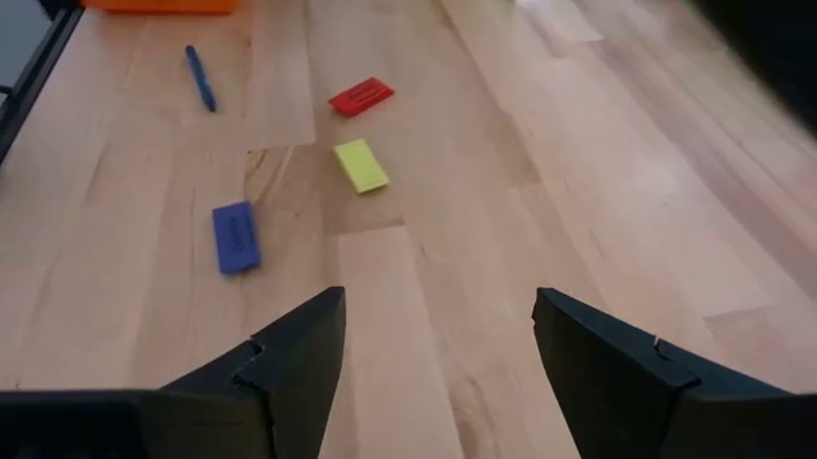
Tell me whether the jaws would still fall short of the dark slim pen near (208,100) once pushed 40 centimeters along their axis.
no
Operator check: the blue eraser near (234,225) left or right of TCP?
left
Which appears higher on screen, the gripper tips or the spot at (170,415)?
the gripper tips
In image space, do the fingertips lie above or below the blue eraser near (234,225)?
below
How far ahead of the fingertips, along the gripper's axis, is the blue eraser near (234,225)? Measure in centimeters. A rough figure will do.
12 centimeters
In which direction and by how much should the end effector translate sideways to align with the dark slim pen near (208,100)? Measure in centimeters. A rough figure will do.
15 centimeters to the left
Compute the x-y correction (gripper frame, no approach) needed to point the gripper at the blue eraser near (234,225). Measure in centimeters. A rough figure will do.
11 centimeters to the left / 2 centimeters down
